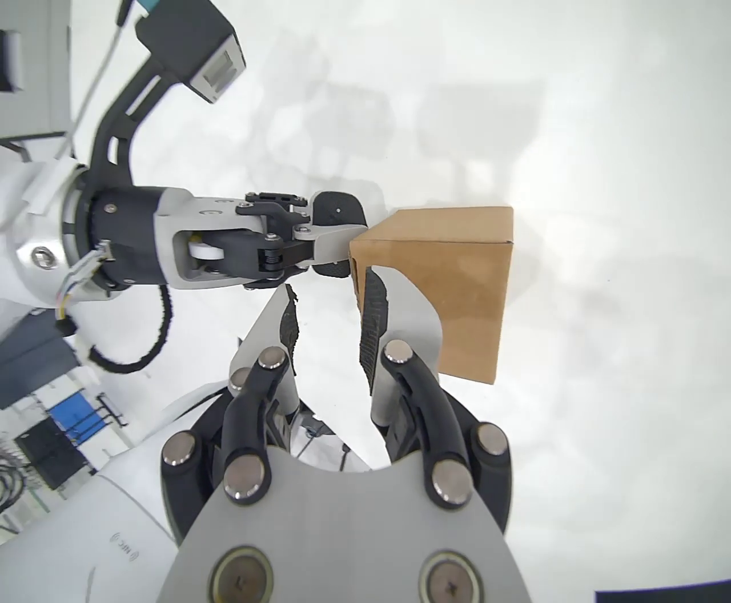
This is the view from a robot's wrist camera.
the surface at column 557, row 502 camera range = 25.8 centimeters
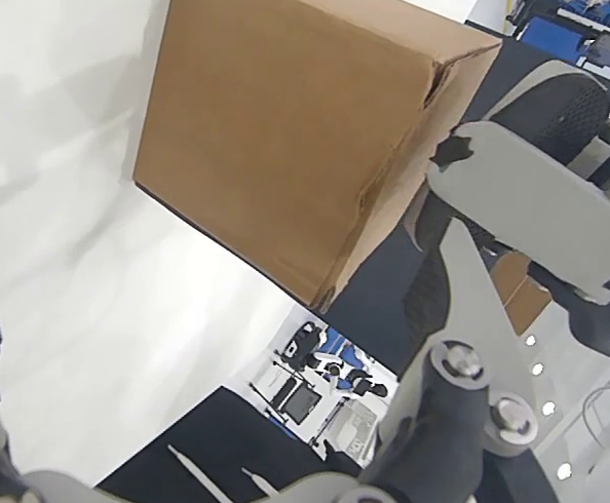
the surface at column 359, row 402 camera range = 721.2 centimeters
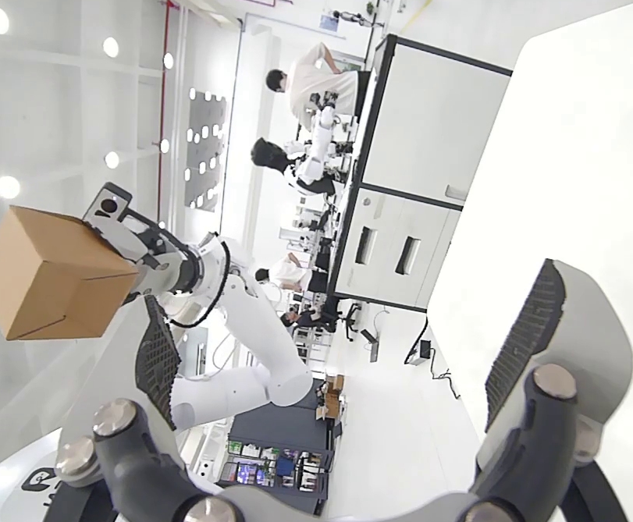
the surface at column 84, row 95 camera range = 457.7 centimeters
